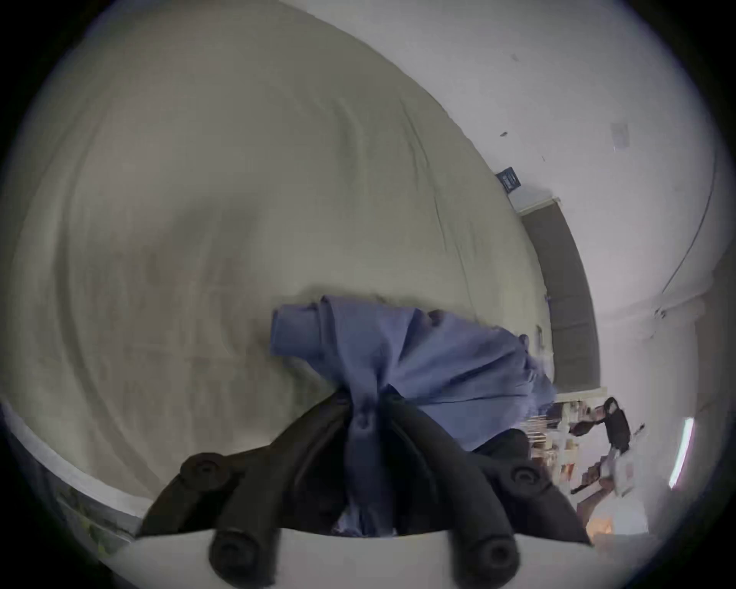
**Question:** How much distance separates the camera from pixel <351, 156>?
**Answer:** Approximately 17.8 centimeters.

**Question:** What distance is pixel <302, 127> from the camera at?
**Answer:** The depth is 14.6 centimeters.

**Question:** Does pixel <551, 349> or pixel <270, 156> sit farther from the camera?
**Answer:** Pixel <551, 349> is more distant.

